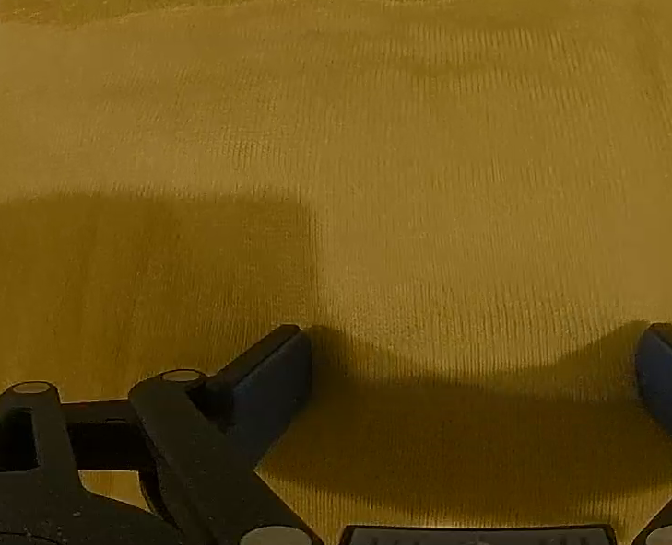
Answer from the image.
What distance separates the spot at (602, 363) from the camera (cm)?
13.2 cm

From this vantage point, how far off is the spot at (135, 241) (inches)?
6.6 in

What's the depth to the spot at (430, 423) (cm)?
13.5 cm

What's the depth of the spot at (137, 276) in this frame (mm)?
163 mm

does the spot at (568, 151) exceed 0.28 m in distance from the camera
No

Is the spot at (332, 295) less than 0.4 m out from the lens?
Yes

